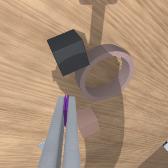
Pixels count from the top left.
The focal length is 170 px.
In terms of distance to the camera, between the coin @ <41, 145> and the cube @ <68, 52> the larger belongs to the coin.
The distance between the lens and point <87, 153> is 43 cm.
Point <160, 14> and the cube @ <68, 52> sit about 16 cm from each other.
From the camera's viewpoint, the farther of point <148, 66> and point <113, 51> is point <148, 66>.
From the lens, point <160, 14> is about 25 cm away.
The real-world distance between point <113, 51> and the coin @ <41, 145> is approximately 23 cm.
